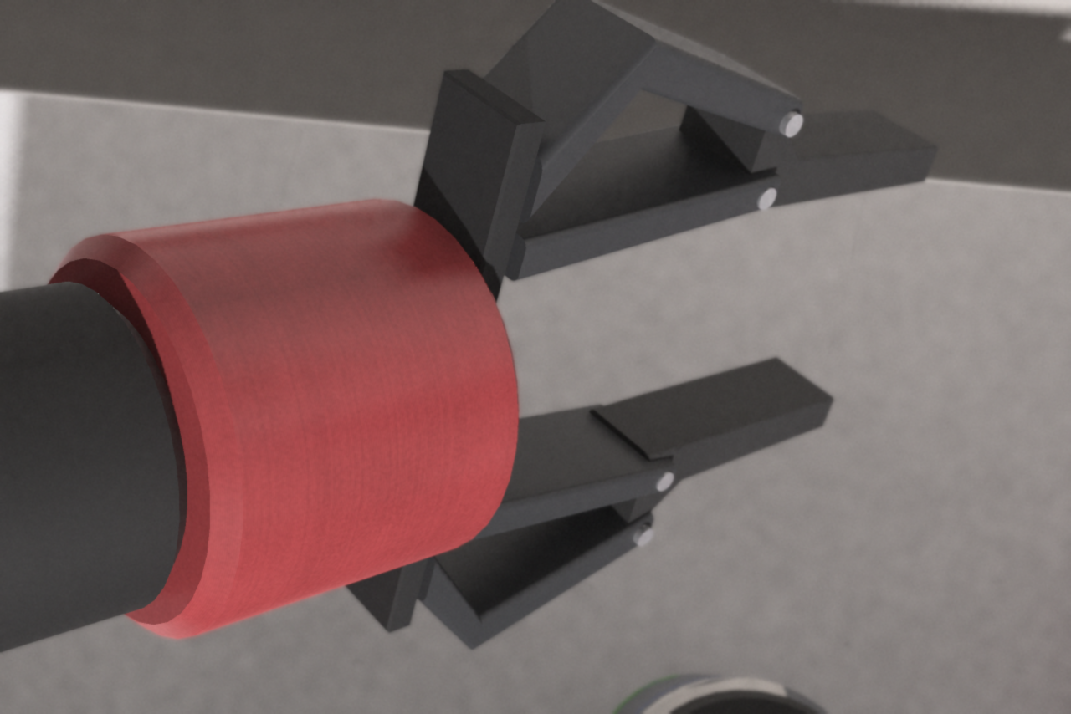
Operator: What's the distance from my viewpoint to point (797, 82)? A rough figure will do. Write numbers in words.
Robot: Thirty inches.
Operator: point (280, 259) further than 5 inches from cam
Robot: Yep.
Operator: How far away from the viewer does point (351, 481) sit? A rough figure will do. Write numbers in words.
Robot: Eight inches.
Operator: Need depth of point (720, 209) from the camera. A rough figure will do. Write numbers in words.
Robot: Eleven inches.
Operator: Quick sanity check: point (719, 695) more than 30 inches out from the camera?
Robot: Nope.
Operator: What depth would a depth sensor at the camera report for point (200, 413)? A rough figure will do. Write numbers in words.
Robot: Eight inches.
